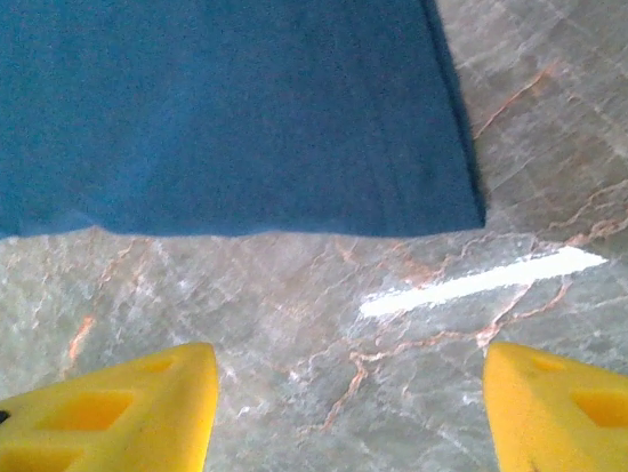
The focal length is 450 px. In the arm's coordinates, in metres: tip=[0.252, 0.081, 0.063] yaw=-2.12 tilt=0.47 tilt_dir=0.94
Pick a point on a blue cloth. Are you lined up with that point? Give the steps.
Blue cloth: at (187, 79)
Where the gripper would land: (422, 255)
Gap right in the picture ≈ -0.080 m
Gap up in the picture ≈ 0.046 m
Picture right, in the arm's axes = (cos(yaw), sin(yaw)) = (cos(-2.12), sin(-2.12)) = (-0.522, -0.853)
Picture up, in the arm's axes = (-sin(yaw), cos(yaw)) = (0.853, -0.522)
Move = gap right · picture right + gap up · picture up = -0.080 · (-0.522, -0.853) + 0.046 · (0.853, -0.522) = (0.081, 0.044) m
Goal = tip + move = (0.252, 0.081) + (0.081, 0.044) = (0.333, 0.125) m
Distance to move = √(0.081² + 0.044²) = 0.092 m
Lined up (within 0.02 m)? 0.092 ≥ 0.02, so no
